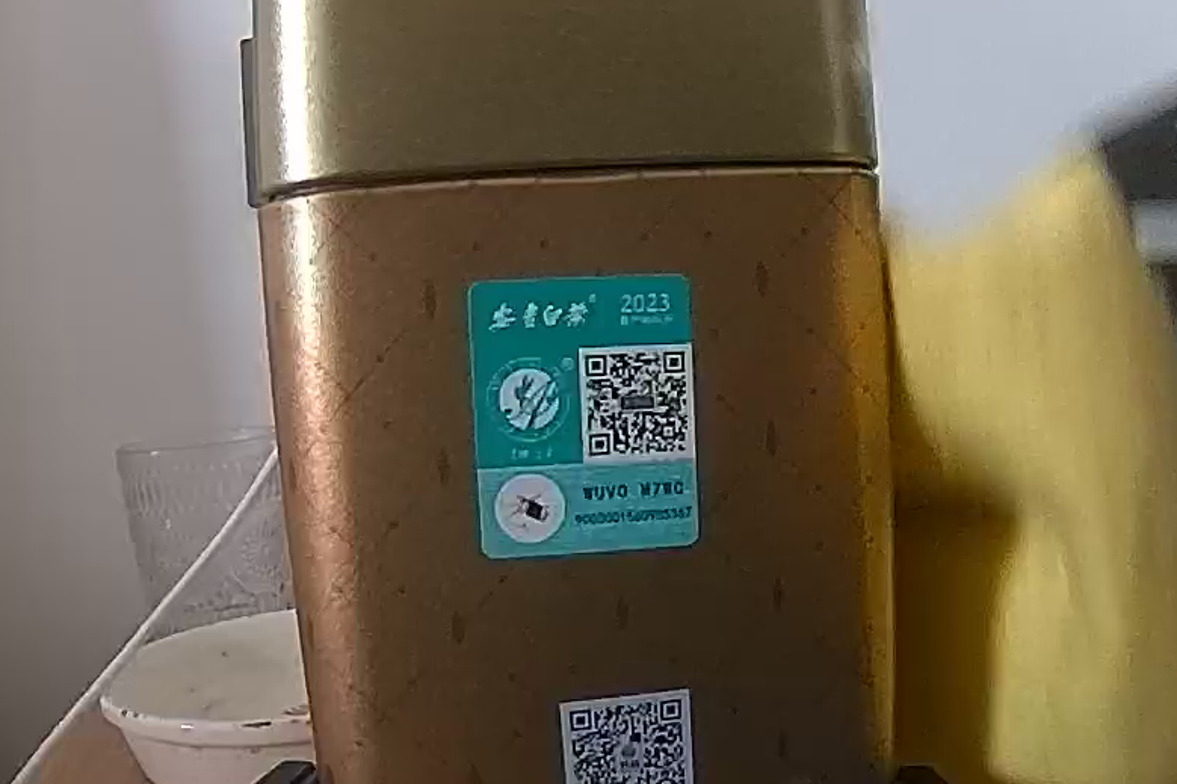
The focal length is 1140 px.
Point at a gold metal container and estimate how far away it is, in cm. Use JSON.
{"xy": [564, 188], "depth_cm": 10.4}
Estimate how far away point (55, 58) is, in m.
0.512
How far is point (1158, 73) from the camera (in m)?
0.674
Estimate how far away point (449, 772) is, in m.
0.110
